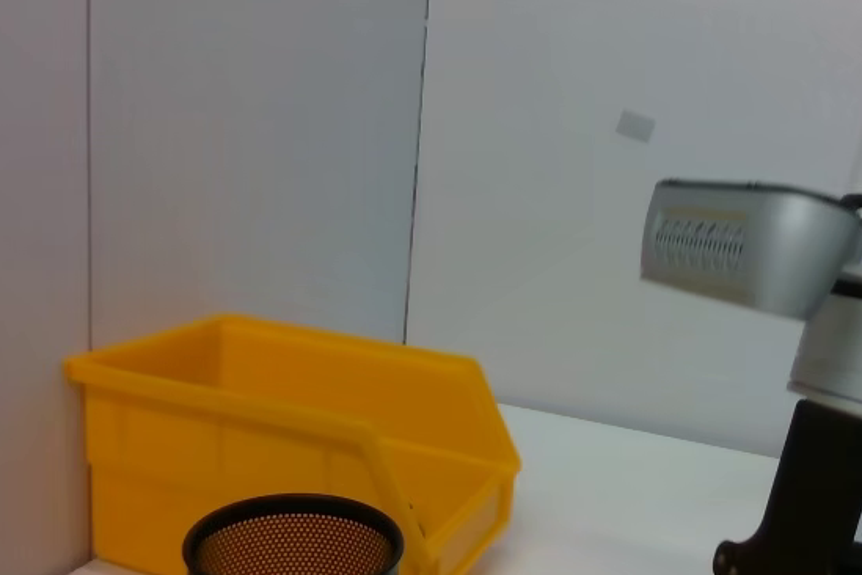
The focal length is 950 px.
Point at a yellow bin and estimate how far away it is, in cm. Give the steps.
Location: (217, 412)
Endpoints: (86, 428), (510, 499)
Apparent span = √((510 − 86)² + (499 − 428)²) = 430 px
Real span ≈ 23.8 cm
Distance = focal length × real span / apparent span = 950 × 23.8 / 430 = 52.6 cm
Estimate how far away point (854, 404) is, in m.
0.370
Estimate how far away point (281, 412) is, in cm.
46.8
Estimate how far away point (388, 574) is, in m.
0.352
